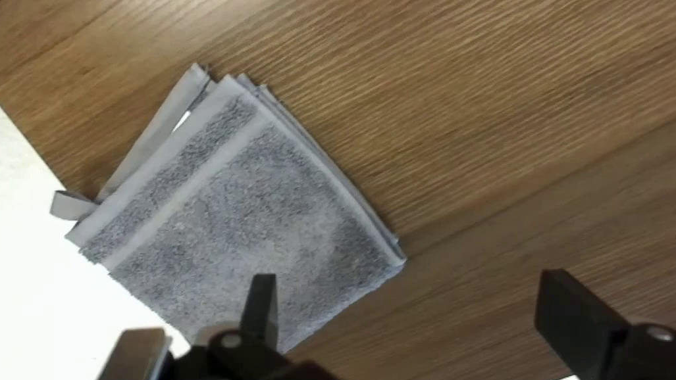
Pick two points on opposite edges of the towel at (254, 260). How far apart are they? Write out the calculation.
Actual size: about 16.1 cm
Endpoints: (155, 149), (316, 330)
Apparent size = sqrt((316 - 155)^2 + (330 - 149)^2) = 242 px
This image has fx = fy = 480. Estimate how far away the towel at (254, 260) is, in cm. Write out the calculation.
Depth = focal length * actual size / apparent size = 480 * 16.1 / 242 = 31.9 cm
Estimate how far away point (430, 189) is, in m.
0.31
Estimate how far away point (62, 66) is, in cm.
30.3
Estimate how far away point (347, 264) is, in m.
0.32
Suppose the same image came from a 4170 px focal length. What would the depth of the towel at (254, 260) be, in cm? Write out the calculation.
Depth = focal length * actual size / apparent size = 4170 * 16.1 / 242 = 277.4 cm
